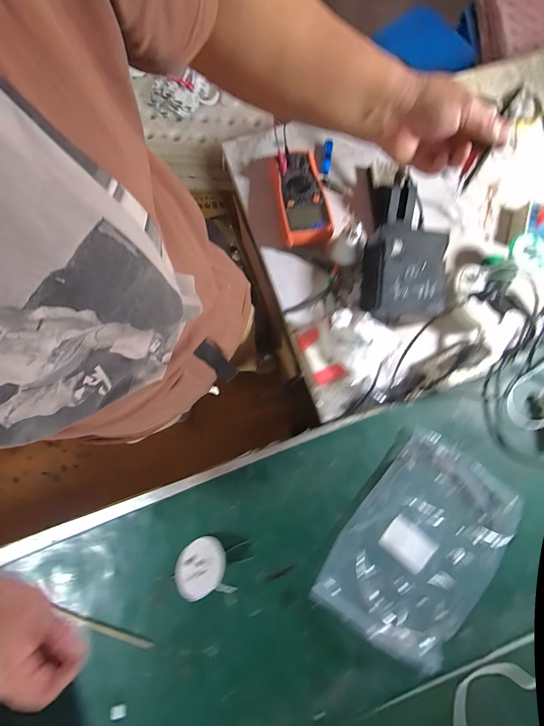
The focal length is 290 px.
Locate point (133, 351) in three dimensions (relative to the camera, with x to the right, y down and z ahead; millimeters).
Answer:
(-122, -10, 261)

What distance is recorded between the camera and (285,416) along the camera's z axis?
127.8cm

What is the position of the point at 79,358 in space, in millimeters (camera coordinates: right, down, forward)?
(-142, -3, 217)

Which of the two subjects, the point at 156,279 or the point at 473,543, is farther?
the point at 473,543

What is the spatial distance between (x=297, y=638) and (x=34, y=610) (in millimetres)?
377

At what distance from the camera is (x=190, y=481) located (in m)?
0.499

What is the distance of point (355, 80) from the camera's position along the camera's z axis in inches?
10.46

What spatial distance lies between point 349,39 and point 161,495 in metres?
0.612

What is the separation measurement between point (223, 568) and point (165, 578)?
0.328 ft

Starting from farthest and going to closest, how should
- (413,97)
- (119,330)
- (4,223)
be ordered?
(413,97) > (119,330) > (4,223)

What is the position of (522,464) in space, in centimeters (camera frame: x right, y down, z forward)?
(44.1, 17.9, 52.0)

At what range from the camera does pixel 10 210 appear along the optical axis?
0.432ft

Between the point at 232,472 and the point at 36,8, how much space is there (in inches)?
20.19

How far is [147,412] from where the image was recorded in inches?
14.79

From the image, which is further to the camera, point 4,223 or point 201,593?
point 201,593

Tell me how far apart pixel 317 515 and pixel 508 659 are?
0.368 m

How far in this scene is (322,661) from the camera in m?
0.461

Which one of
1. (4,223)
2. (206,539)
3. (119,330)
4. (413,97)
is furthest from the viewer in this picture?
(206,539)

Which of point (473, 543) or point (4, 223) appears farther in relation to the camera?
point (473, 543)

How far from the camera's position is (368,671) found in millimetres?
456

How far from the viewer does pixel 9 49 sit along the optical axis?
0.366 ft

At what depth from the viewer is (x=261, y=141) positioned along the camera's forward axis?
1.966 feet

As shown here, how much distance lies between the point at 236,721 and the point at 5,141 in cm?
71.1
